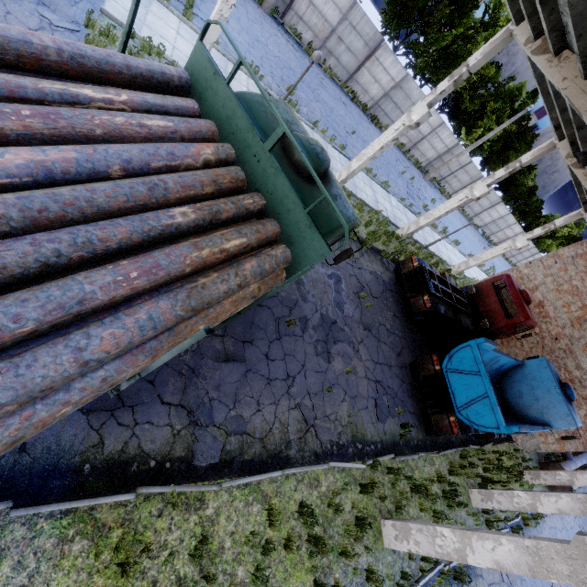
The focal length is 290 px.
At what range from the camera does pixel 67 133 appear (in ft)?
8.44

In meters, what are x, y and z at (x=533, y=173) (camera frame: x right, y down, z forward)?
(29.83, -14.89, 36.50)

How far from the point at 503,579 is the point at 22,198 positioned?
16.9 meters

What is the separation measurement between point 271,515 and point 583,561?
5.60m

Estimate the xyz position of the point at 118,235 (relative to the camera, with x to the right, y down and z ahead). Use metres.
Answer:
(-1.49, -0.50, 2.51)

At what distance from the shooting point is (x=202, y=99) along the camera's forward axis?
4.14 meters

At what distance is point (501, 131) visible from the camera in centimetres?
2925

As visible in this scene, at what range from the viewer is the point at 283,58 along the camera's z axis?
16.6 meters

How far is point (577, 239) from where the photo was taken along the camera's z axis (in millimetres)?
56656

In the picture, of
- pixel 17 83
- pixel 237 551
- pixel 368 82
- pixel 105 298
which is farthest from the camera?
pixel 368 82

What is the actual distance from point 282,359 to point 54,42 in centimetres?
687

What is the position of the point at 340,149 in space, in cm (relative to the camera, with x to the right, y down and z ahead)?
(265, -804, 1644)

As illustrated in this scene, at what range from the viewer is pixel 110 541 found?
4359mm

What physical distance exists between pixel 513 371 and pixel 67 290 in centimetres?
1659

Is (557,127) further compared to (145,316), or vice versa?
(557,127)

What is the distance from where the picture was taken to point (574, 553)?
207 inches

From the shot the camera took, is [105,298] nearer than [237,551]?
Yes

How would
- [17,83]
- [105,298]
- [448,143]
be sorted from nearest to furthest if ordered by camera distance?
[105,298] < [17,83] < [448,143]

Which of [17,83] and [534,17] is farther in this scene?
[534,17]

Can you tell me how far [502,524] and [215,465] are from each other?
13.7 m

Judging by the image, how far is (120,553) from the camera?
14.4 ft

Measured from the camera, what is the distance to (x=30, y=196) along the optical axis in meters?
2.17

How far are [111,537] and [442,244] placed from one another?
2532cm
